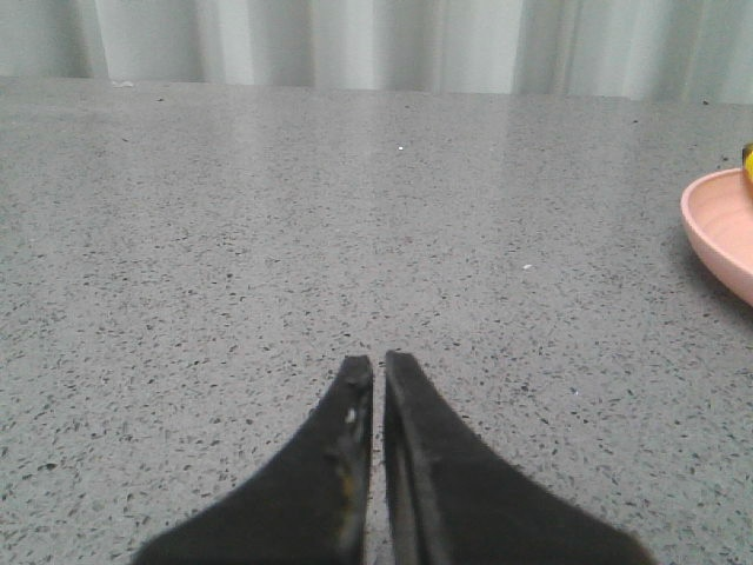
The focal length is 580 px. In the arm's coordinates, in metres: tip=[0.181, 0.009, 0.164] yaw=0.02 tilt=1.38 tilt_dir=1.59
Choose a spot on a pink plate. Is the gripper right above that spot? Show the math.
Pink plate: at (718, 203)
Going straight down, the gripper lands: below the picture
Gap right in the picture ≈ 0.200 m
Gap up in the picture ≈ 0.221 m
Picture right, in the arm's axes = (cos(yaw), sin(yaw)) = (cos(0.02), sin(0.02)) = (1.000, 0.020)
Picture up, in the arm's axes = (-sin(yaw), cos(yaw)) = (-0.020, 1.000)
Move = gap right * picture right + gap up * picture up = 0.200 * (1.000, 0.020) + 0.221 * (-0.020, 1.000) = (0.196, 0.225) m
Target = tip + move = (0.181, 0.009) + (0.196, 0.225) = (0.377, 0.234) m
Length of the move = sqrt(0.196^2 + 0.225^2) = 0.298 m
Lined up (within 0.02 m)? 0.298 >= 0.02, so no
